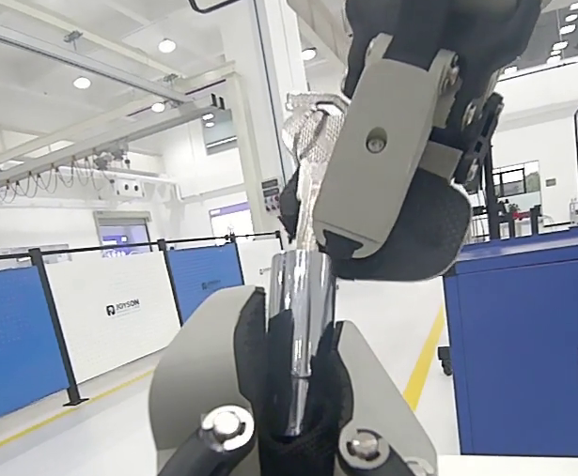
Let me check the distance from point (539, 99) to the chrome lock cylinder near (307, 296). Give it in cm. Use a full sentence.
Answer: As the crow flies, point (539, 99) to the chrome lock cylinder near (307, 296) is 703.1 centimeters.
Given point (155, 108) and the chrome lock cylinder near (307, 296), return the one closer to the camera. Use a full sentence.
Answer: Comparing point (155, 108) with the chrome lock cylinder near (307, 296), the nearer to the camera is the chrome lock cylinder near (307, 296).
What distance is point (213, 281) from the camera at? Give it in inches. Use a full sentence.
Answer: Relative to the camera, point (213, 281) sits at a depth of 207.3 inches.
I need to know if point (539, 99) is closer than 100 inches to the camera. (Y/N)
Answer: N
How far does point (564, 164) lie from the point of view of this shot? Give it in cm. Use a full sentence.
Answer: In camera coordinates, point (564, 164) has a depth of 590.6 centimeters.
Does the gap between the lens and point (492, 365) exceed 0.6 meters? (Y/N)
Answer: Y
